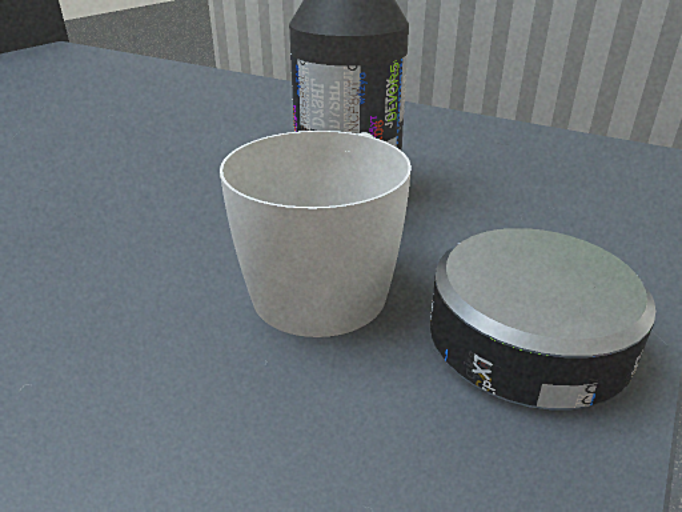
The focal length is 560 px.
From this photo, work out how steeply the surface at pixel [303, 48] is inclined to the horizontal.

Approximately 90°.

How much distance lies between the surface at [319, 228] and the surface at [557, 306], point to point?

Approximately 94 mm.

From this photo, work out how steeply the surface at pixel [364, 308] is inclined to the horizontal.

Approximately 80°.

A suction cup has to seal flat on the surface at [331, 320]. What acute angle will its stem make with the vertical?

Approximately 80°.

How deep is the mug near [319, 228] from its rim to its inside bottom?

Approximately 66 mm.

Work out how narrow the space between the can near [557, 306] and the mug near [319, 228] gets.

Approximately 19 mm.

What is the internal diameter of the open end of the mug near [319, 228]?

Approximately 78 mm.

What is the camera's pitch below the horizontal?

Approximately 33°.

